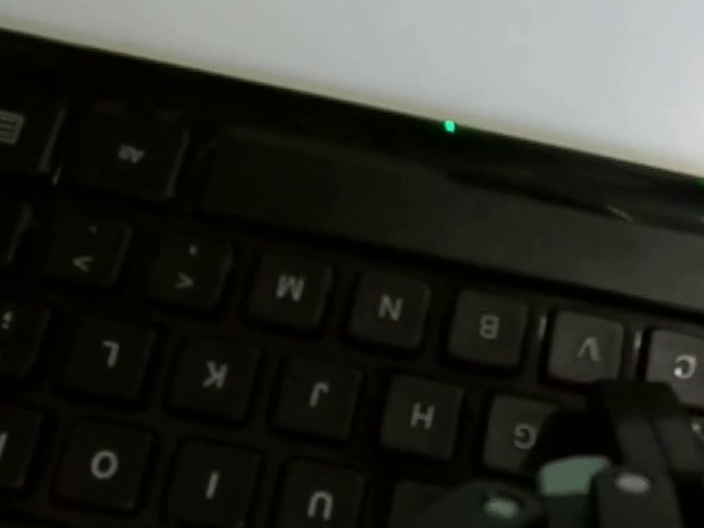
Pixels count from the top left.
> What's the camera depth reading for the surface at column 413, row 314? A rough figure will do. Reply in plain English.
The depth of the surface at column 413, row 314 is 0.18 m.
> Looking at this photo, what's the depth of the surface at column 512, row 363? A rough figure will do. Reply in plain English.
The depth of the surface at column 512, row 363 is 0.17 m.
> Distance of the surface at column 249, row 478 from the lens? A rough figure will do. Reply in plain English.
The camera depth at the surface at column 249, row 478 is 0.16 m.
